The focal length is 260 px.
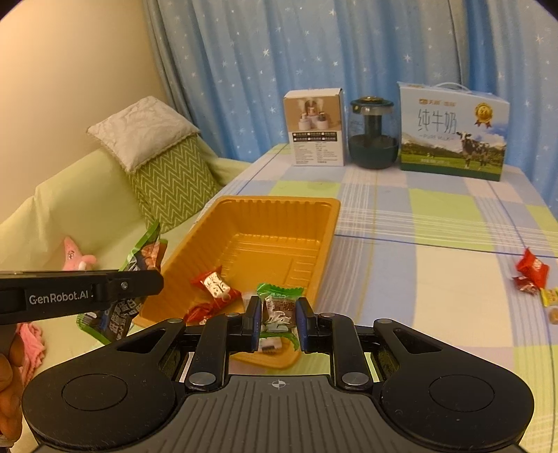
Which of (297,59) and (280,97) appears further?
(280,97)

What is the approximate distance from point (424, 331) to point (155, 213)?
1177 millimetres

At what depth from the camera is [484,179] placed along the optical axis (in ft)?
1.559

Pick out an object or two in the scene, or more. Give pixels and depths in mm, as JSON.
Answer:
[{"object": "jar", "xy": [373, 139], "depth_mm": 555}, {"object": "green-wrapped candy", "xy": [279, 306], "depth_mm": 137}]

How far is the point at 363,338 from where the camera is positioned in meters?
0.086

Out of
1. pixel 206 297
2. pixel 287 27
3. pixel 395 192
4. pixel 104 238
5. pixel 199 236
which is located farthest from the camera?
pixel 104 238

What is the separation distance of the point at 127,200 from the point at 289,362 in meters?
1.253

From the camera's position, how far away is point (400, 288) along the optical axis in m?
0.319

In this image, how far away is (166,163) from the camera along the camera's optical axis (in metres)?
1.109

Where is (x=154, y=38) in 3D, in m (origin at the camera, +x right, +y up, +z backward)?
(-0.738, 1.209, -1.078)

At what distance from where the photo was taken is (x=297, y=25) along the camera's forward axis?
0.710m

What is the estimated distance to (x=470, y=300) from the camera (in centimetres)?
27.2

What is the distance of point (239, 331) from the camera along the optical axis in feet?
0.303

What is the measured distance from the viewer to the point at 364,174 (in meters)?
0.568

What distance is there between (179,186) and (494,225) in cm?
119.9

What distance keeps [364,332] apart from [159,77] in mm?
1774

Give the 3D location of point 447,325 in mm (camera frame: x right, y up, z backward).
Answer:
(206, -103, -258)

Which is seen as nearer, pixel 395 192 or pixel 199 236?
pixel 199 236
